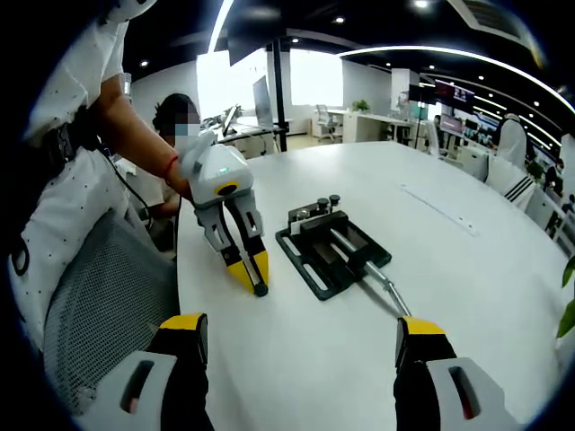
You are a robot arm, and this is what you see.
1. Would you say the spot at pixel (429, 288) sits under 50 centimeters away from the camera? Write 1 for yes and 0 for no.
1
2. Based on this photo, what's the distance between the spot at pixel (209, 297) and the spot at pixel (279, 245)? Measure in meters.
Close to 0.142 meters.
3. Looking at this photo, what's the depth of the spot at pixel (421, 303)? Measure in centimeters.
Roughly 20.3 centimeters from the viewpoint.
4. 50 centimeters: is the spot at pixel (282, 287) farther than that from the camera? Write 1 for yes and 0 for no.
0
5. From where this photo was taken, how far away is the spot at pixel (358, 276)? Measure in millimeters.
The camera is 240 millimeters from the spot at pixel (358, 276).
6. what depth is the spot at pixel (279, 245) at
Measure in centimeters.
Its depth is about 31.6 centimeters.
